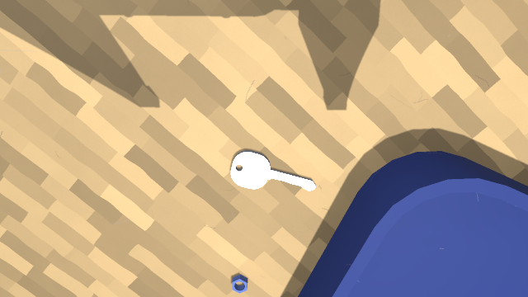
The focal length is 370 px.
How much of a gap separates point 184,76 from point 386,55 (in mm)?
109

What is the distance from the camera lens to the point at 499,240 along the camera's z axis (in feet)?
0.729

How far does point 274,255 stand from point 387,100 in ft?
0.382

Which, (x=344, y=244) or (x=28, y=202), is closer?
(x=344, y=244)

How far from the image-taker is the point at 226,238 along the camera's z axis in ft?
0.764

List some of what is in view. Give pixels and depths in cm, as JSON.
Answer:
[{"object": "nut", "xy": [238, 287], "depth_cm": 24.1}, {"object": "key", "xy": [262, 173], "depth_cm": 21.5}]

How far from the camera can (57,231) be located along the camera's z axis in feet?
0.775

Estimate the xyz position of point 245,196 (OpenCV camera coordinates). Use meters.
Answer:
(-0.011, 0.029, 0.224)

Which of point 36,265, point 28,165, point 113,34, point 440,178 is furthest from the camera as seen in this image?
point 36,265

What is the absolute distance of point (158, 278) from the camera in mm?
244

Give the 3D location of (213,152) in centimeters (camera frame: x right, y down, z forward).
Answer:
(-2.9, 0.2, 21.6)

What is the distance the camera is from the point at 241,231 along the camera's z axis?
231 mm

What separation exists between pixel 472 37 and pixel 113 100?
0.644 ft

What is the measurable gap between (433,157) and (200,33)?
5.58 inches

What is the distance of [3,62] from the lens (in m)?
0.205

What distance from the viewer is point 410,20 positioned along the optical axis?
0.625 feet

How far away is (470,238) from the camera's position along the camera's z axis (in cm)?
22.3

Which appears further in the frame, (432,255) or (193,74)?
(432,255)
